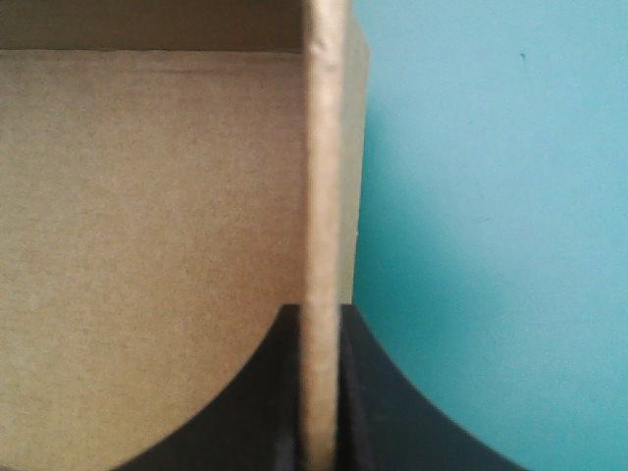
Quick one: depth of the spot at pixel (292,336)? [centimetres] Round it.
That's 10 cm.
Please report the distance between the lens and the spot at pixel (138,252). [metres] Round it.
It's roughly 0.18 m from the lens.
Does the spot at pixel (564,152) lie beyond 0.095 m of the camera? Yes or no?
Yes
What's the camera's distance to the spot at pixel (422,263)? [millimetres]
The spot at pixel (422,263) sits about 198 mm away.
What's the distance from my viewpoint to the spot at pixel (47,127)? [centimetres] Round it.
Looks like 18 cm.
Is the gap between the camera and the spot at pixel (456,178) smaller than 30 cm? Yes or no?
Yes
